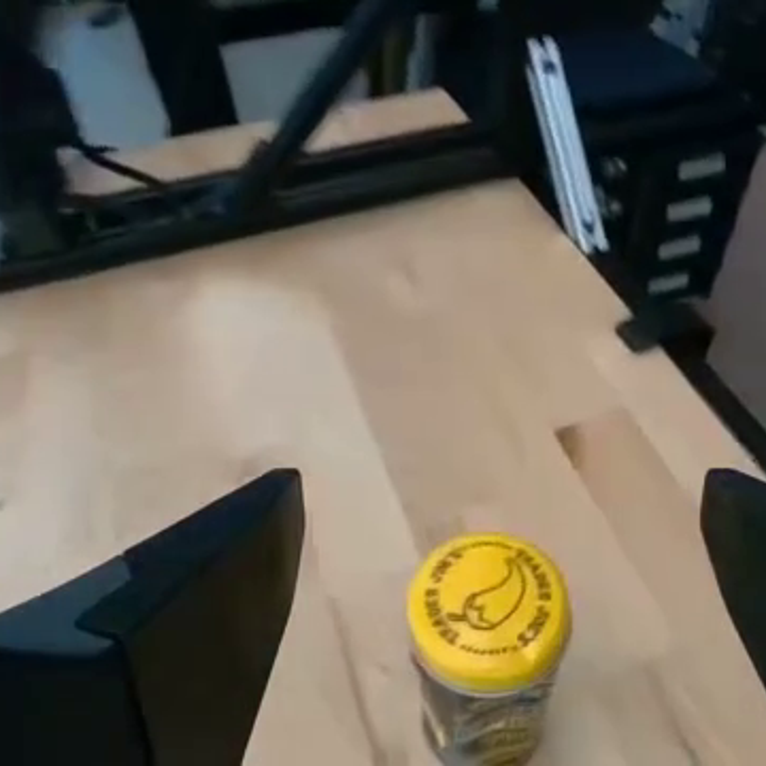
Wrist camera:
From the fingertips, how far forward (along the gripper axis) is the carried yellow-lidded jar in centimetres? Answer in JSON.
Answer: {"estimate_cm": 6.8}
